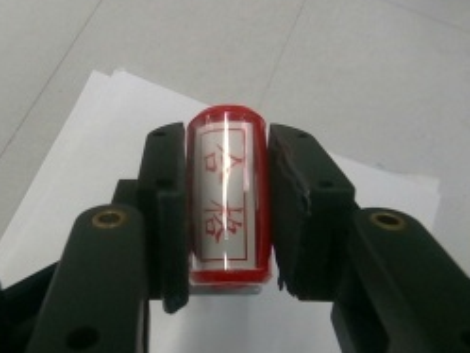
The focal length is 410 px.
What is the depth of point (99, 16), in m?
0.197
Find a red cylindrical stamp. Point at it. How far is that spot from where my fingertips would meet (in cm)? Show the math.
Where the fingertips would meet: pixel (216, 180), depth ≈ 10.8 cm
Red cylindrical stamp: pixel (227, 155), depth ≈ 10.6 cm
Ahead = object depth - fingertip depth = 10.6 - 10.8 = -0.2 cm
Right of the fingertips ≈ 0.3 cm
Down from the fingertips ≈ -0.6 cm
Total distance = √(ahead² + right² + down²) = √((-0.2)² + 0.3² + (-0.6)²) = 0.7 cm
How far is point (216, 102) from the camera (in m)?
0.186
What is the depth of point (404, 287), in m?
0.062
